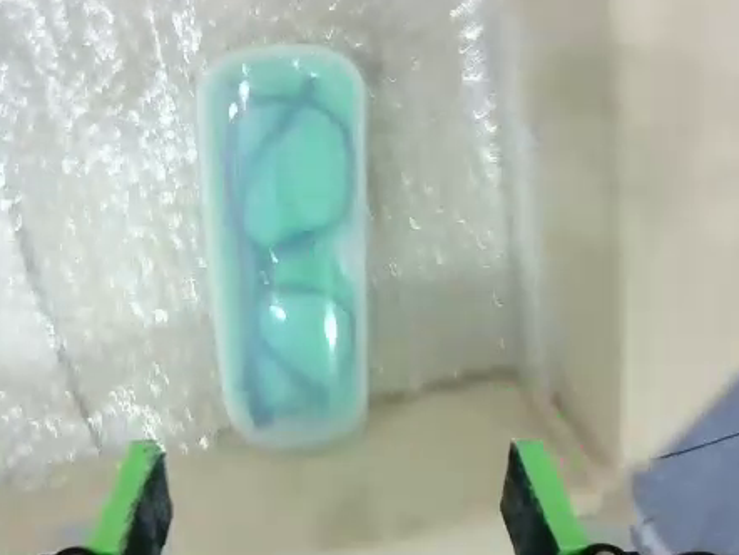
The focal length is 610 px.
Straight-line distance, the surface at [214, 549] to the surface at [246, 520]: 1.7 centimeters.
Seen from the camera, the surface at [427, 263] lies at a depth of 25.2 centimeters.
The 3D distance between the surface at [228, 76] and the surface at [427, 263] comes to 11.1 centimeters.
